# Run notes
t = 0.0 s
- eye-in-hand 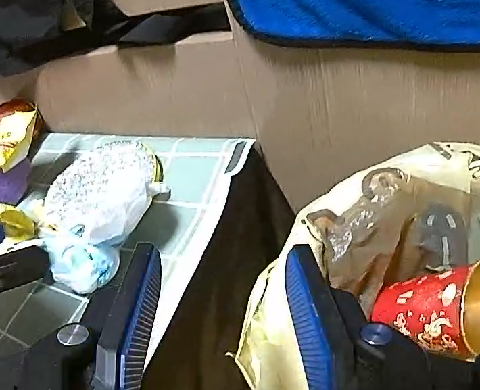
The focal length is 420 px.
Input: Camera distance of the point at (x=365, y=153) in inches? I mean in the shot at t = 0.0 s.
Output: 13.4 in
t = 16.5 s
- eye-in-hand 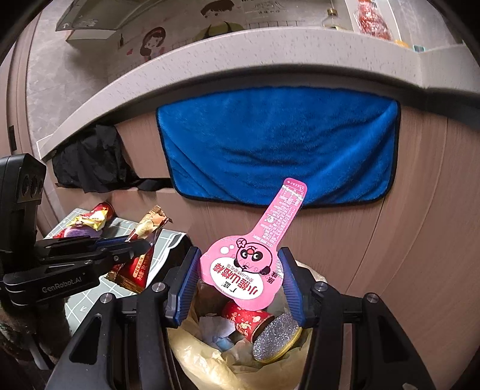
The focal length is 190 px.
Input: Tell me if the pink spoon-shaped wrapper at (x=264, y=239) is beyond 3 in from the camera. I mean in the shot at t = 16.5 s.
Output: yes
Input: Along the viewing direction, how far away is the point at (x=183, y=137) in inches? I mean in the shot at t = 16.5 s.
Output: 10.2 in
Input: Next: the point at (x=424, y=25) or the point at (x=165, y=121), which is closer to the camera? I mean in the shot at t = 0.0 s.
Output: the point at (x=424, y=25)
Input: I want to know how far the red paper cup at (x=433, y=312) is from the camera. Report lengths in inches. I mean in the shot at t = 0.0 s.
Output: 9.3 in
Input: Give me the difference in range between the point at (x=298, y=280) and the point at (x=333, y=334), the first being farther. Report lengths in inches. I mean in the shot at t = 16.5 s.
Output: 1.5 in
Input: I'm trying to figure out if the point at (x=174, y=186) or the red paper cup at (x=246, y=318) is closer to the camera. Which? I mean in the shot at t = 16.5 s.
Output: the red paper cup at (x=246, y=318)
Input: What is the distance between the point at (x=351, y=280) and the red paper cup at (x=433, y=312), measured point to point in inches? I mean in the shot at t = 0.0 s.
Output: 2.3 in
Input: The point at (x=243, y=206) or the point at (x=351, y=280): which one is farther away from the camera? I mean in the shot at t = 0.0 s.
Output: the point at (x=243, y=206)
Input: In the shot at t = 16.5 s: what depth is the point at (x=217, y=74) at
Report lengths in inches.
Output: 7.6 in
